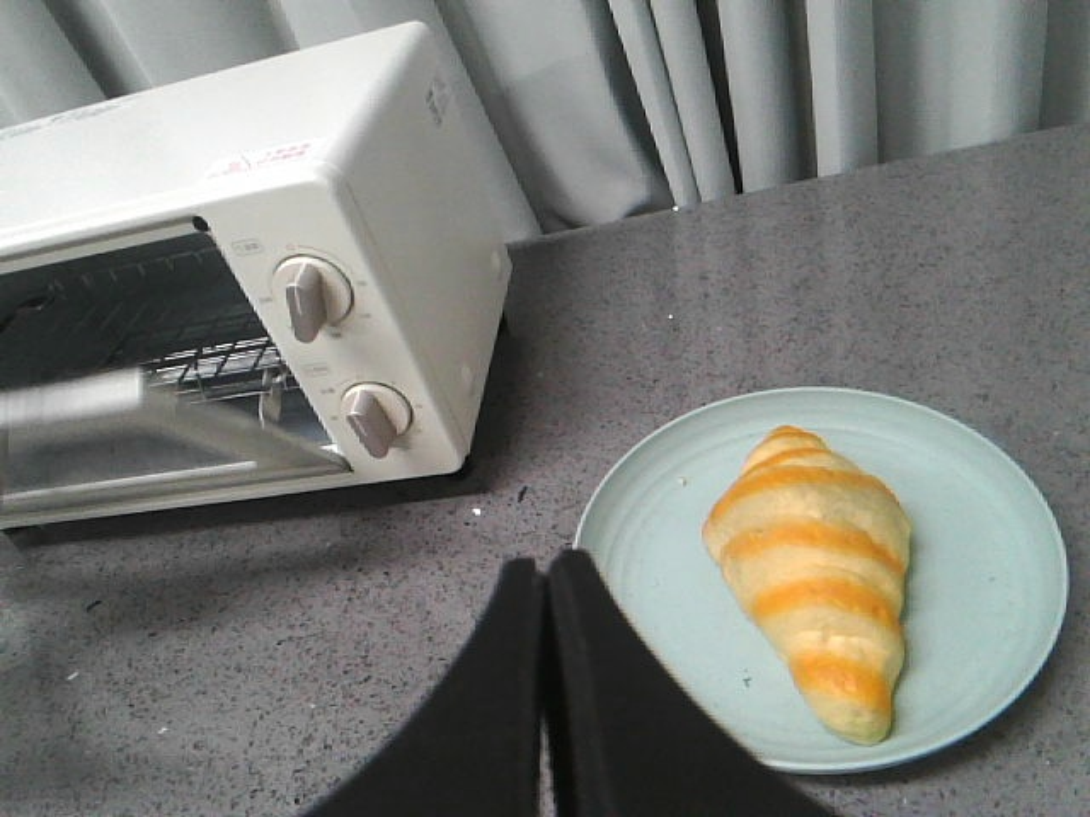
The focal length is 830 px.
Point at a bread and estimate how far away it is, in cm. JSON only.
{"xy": [818, 571], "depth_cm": 33.0}
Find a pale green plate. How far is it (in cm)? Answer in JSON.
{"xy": [988, 511], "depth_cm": 36.9}
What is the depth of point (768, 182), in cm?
67.2
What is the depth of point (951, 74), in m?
0.624
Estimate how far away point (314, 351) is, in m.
0.411
